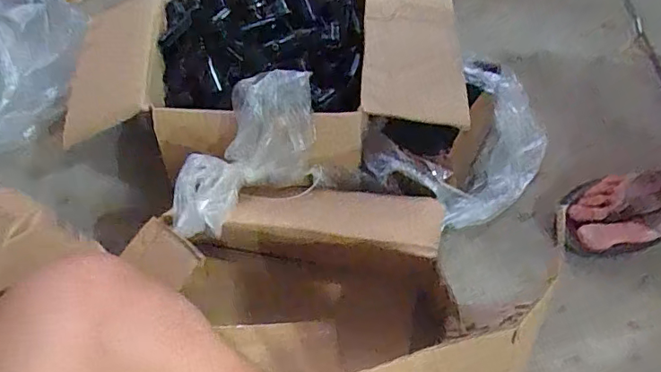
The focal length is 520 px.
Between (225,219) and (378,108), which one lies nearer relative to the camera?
(225,219)

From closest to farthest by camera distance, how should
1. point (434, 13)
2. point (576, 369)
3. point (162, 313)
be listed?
point (162, 313) → point (576, 369) → point (434, 13)

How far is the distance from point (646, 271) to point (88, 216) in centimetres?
74.6

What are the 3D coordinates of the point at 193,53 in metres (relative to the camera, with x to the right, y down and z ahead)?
(-0.198, -0.192, 0.752)

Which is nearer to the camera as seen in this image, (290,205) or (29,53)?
(290,205)

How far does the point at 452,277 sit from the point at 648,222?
0.788 ft

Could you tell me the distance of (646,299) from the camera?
2.008 feet

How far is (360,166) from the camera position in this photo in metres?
0.65

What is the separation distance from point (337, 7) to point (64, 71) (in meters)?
0.46

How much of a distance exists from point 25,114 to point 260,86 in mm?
470

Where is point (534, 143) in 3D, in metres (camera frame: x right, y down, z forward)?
(0.290, -0.060, 0.738)

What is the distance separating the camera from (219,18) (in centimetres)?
75.3

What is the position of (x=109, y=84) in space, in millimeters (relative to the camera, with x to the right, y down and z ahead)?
(-351, -161, 829)

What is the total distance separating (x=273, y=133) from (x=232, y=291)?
0.742ft

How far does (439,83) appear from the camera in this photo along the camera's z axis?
2.229 feet

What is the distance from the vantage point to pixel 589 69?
846 millimetres

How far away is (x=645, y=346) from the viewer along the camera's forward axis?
582 millimetres

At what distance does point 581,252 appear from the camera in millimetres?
643

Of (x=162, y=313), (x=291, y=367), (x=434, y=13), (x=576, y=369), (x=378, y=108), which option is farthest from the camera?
(x=434, y=13)

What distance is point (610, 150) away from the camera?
73.9 cm

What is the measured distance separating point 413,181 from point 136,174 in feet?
1.37

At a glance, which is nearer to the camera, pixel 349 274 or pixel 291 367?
pixel 291 367

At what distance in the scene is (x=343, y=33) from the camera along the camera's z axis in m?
0.75
